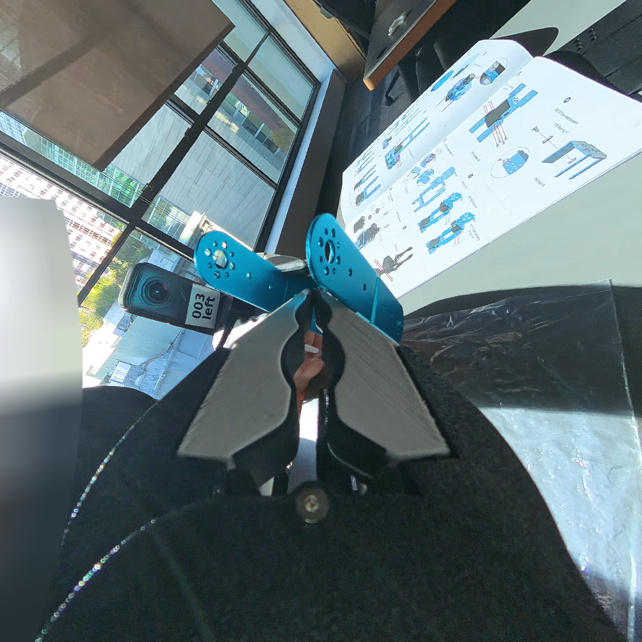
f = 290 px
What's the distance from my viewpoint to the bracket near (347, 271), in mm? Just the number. 112
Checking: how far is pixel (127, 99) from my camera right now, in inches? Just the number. 68.5
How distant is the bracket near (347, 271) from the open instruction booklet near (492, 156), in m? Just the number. 0.299
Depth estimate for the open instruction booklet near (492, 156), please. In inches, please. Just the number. 12.0
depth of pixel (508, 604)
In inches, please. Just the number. 1.6
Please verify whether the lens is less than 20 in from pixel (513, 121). yes
